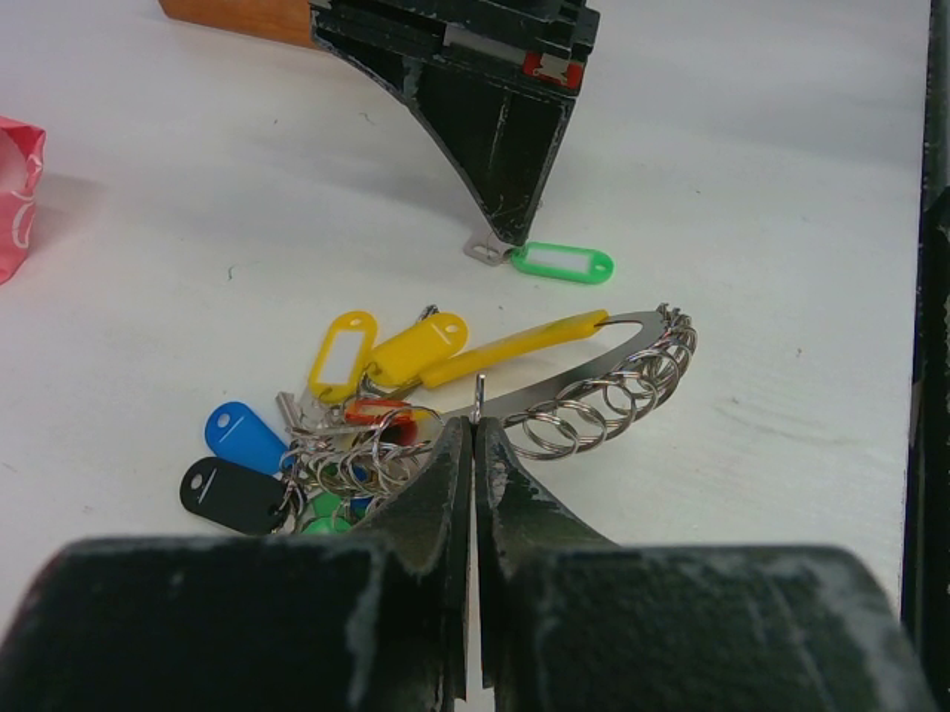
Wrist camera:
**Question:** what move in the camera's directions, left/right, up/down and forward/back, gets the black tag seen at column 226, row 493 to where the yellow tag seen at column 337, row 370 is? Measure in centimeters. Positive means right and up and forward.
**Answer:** (3.3, 4.5, 3.6)

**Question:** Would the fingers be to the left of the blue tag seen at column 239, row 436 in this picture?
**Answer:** no

